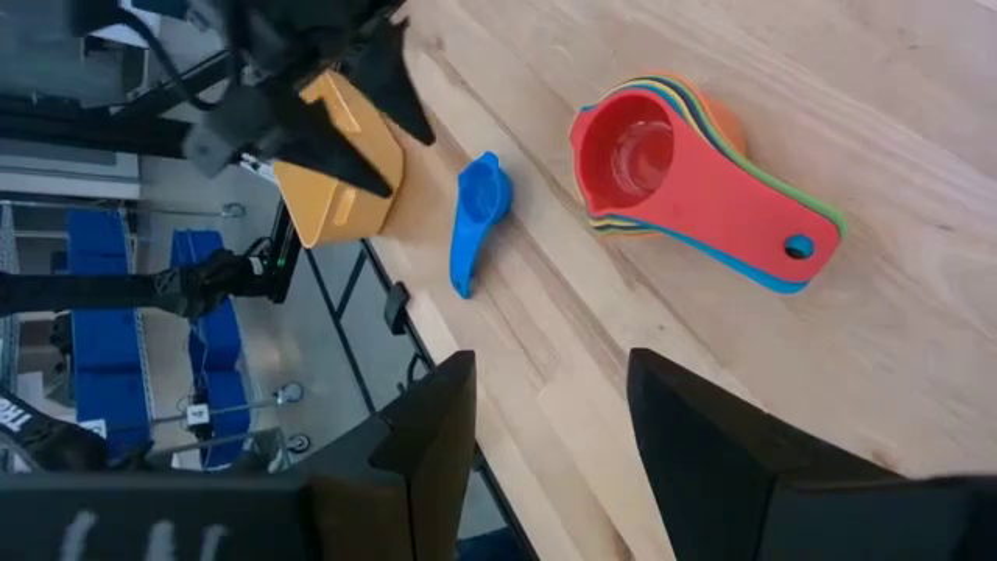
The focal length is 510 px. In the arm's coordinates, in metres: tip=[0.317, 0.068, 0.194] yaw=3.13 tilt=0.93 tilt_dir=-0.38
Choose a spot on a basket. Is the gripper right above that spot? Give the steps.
Basket: pixel (331, 208)
Where the gripper would land: (856, 307)
Gap right in the image ≈ -0.415 m
Gap up in the image ≈ 0.068 m
Image right, in the arm's axes = (cos(yaw), sin(yaw)) = (cos(3.13), sin(3.13)) = (-1.000, 0.012)
Image up, in the arm's axes = (-sin(yaw), cos(yaw)) = (-0.012, -1.000)
Move = gap right × image right + gap up × image up = -0.415 × (-1.000, 0.012) + 0.068 × (-0.012, -1.000) = (0.414, -0.073) m
New position = tip + move = (0.317, 0.068) + (0.414, -0.073) = (0.731, -0.005) m
Length of the move = √(0.414² + (-0.073)²) = 0.420 m
Lined up (within 0.02 m)? 0.420 ≥ 0.02, so no
